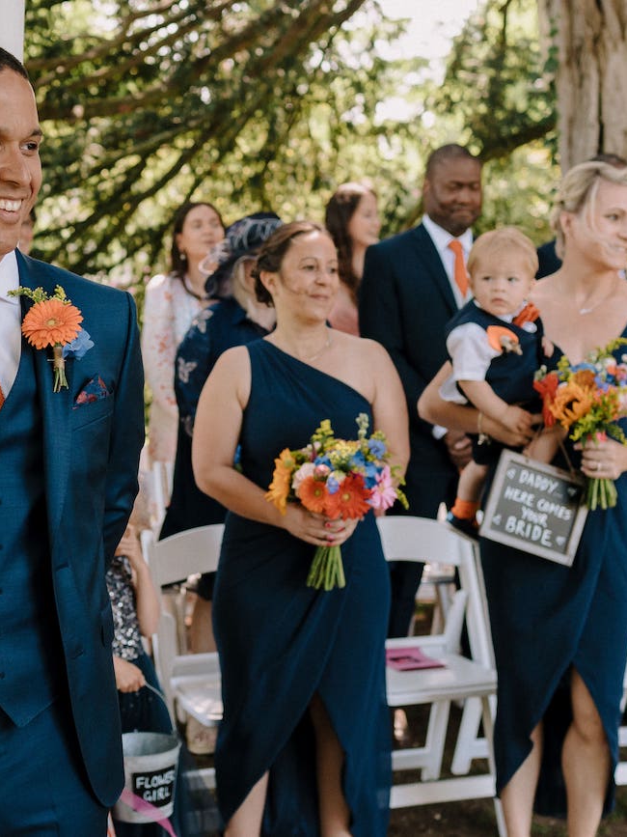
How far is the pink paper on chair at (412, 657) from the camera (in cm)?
502.3
